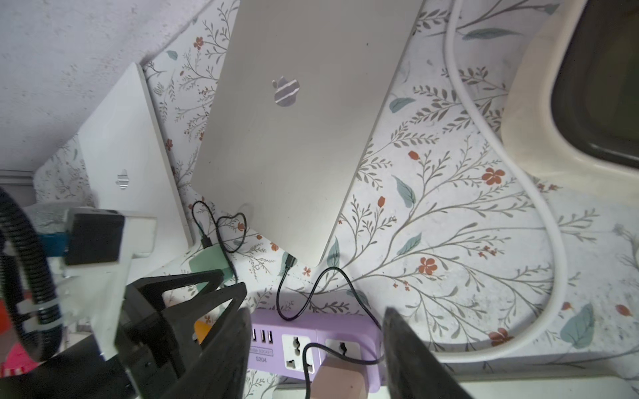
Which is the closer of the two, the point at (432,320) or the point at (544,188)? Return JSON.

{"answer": "point at (544,188)"}

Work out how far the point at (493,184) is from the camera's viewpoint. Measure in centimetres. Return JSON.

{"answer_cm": 18.7}

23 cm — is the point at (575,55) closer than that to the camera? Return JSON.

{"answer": true}

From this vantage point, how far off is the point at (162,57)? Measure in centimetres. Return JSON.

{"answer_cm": 35.5}

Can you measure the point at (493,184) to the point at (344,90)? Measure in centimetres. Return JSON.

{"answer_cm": 15.5}

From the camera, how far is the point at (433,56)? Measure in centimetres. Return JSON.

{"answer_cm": 20.4}

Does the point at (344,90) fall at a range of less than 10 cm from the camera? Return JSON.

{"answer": false}

